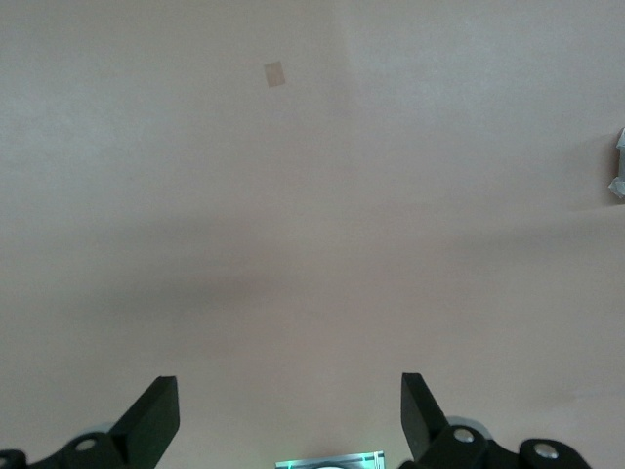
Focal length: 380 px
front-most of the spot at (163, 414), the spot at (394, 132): spot at (163, 414)
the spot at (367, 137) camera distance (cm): 53
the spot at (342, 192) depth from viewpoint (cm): 55
